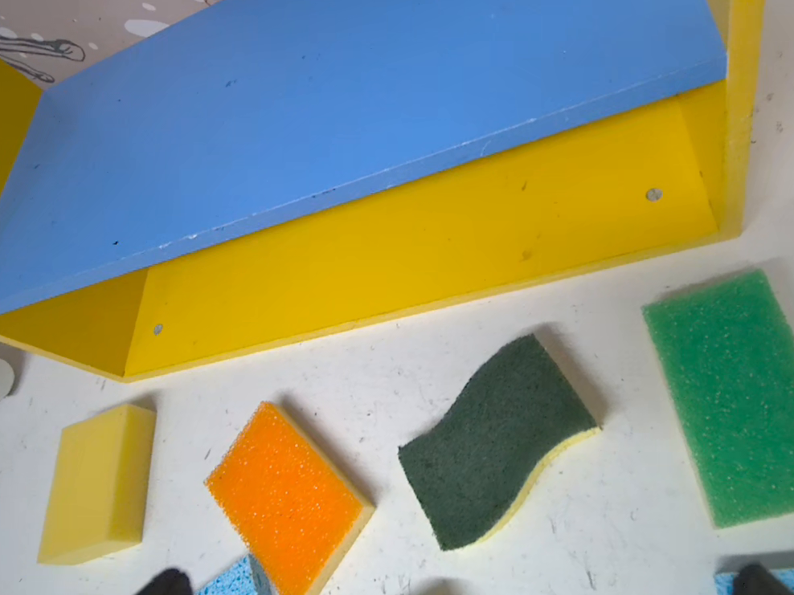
Turn the picture a quarter turn clockwise: would the yellow sponge located at (96,503) be above or below the green sponge located at (761,429)?
above
If the yellow sponge located at (96,503) tows the green sponge located at (761,429) behind it, which way is the pair heading in the image, left or right?
left
